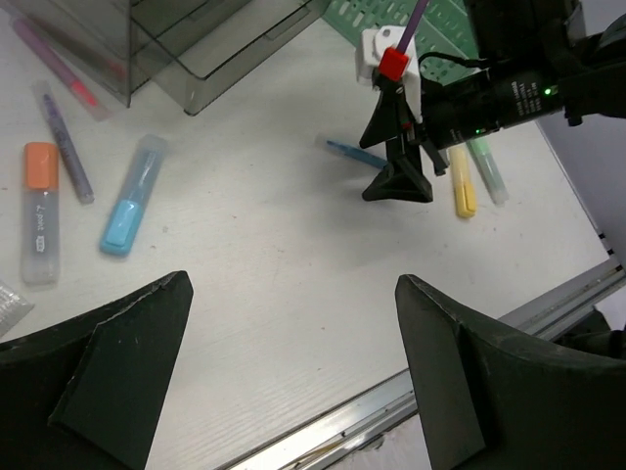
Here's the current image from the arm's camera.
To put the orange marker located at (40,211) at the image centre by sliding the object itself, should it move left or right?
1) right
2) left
1) right
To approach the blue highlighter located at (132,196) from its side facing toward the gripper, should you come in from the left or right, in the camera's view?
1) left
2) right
2) right
